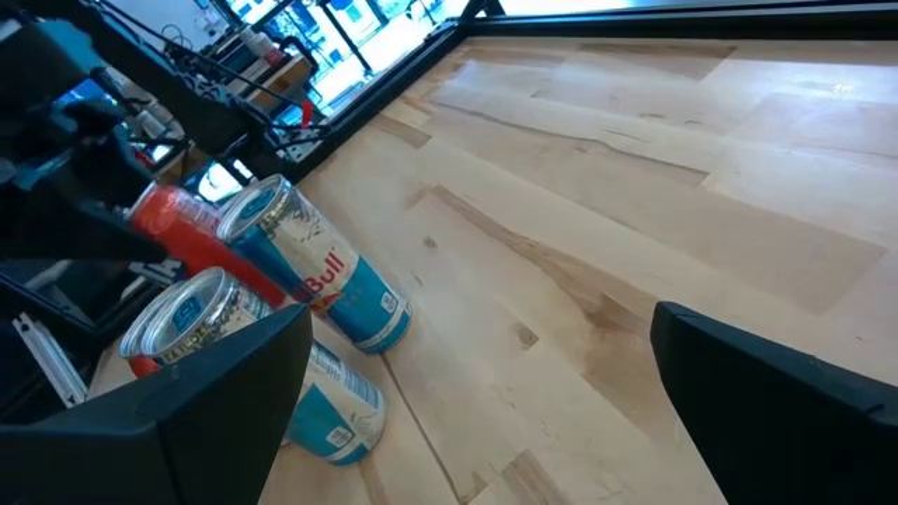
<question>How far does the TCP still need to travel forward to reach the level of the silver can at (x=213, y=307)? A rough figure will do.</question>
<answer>4 inches</answer>
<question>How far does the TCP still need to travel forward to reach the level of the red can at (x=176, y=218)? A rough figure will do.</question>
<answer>8 inches</answer>
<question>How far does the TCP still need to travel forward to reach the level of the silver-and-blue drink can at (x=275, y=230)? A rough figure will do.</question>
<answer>6 inches</answer>
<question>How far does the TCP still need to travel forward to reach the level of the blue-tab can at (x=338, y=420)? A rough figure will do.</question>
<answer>4 inches</answer>
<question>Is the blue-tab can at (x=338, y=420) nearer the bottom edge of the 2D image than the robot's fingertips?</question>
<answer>Yes</answer>
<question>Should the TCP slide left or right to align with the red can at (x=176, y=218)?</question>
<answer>Left</answer>
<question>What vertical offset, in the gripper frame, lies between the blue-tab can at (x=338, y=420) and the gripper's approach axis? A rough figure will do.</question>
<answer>5 inches down</answer>
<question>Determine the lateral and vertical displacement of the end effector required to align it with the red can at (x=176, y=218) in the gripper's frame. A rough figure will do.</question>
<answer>7 inches left, then 1 inch down</answer>
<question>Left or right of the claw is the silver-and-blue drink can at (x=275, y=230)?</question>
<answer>Left</answer>
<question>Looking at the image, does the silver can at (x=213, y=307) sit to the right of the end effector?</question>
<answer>No</answer>
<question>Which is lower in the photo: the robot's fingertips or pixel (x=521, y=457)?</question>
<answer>Pixel (x=521, y=457)</answer>
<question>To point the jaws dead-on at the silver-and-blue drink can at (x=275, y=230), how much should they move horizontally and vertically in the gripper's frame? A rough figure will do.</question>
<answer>4 inches left, 1 inch down</answer>
